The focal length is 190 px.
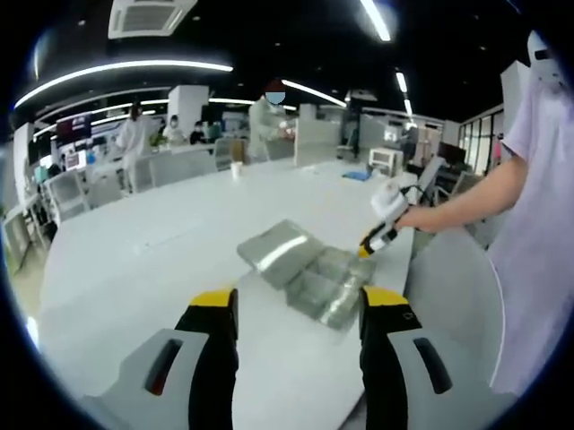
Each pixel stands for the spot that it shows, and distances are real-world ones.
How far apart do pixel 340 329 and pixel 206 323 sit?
0.27m

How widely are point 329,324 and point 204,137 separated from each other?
4047 mm

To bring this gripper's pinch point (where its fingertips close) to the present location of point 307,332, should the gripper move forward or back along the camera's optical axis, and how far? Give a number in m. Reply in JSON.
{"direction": "forward", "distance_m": 0.134}

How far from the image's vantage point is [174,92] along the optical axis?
3519 mm

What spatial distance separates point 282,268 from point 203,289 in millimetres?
167

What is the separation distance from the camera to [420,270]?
360 mm

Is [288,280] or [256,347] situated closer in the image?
[256,347]

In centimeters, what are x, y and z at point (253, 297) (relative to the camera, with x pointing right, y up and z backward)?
(-7.6, -16.4, -32.2)

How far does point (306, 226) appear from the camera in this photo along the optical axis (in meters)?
0.59

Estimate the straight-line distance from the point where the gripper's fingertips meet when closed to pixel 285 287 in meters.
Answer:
0.20

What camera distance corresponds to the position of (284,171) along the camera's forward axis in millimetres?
1278

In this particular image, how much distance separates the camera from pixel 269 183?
3.285 feet

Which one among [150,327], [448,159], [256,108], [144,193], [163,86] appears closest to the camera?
[150,327]

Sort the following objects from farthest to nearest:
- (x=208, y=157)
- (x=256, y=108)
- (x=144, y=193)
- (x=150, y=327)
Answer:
1. (x=256, y=108)
2. (x=208, y=157)
3. (x=144, y=193)
4. (x=150, y=327)

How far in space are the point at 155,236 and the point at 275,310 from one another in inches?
17.39

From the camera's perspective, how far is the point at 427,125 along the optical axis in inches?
155.15

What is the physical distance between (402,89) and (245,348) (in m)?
5.32

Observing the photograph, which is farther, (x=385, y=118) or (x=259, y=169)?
(x=385, y=118)

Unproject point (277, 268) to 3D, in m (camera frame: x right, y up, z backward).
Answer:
(-0.031, -0.108, -0.339)

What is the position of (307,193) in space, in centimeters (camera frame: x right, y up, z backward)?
(6.0, 7.7, -88.2)

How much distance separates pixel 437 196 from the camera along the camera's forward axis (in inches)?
75.10

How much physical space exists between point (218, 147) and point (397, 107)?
4646 mm

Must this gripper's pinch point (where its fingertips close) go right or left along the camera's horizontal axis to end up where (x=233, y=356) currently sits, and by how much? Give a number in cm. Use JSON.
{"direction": "left", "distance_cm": 2.5}

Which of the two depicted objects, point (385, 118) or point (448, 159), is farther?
point (385, 118)

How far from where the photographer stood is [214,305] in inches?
3.24

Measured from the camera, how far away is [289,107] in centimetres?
494.4

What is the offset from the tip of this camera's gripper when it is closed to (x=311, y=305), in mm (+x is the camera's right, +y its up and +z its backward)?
(32, -110, -168)
